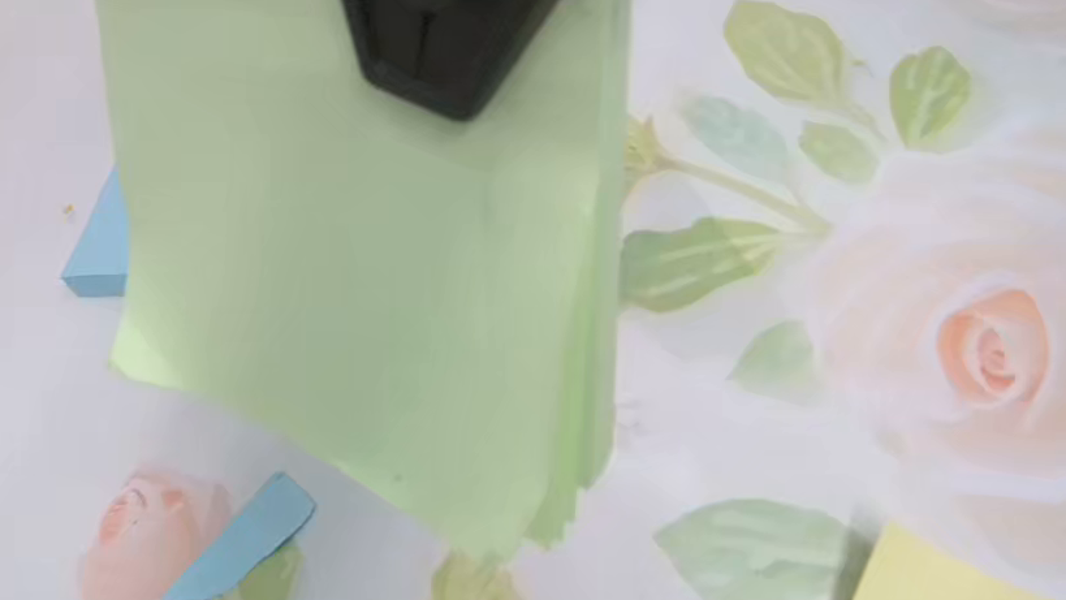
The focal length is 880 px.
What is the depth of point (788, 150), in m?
0.268
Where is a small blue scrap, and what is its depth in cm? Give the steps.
Pixel: (95, 270)
Edges: (93, 298), (100, 191)
Size in the image = sqrt((100 - 93)^2 + (298 - 191)^2) = 107 px
Real size ≈ 4.0 cm
Depth = focal length * real size / size in the image = 880 * 4.0 / 107 = 32.9 cm
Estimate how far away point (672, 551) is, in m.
0.208
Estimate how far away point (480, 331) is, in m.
0.109
